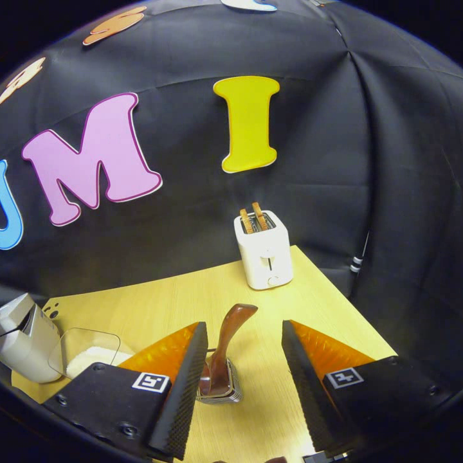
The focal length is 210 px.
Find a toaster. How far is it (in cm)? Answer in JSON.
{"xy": [265, 251], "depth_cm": 44.8}
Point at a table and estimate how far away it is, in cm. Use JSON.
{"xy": [182, 302], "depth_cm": 52.4}
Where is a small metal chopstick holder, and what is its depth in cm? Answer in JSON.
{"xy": [220, 389], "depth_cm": 19.8}
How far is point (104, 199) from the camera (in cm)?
43.6
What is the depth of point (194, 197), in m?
0.519
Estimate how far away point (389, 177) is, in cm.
42.2
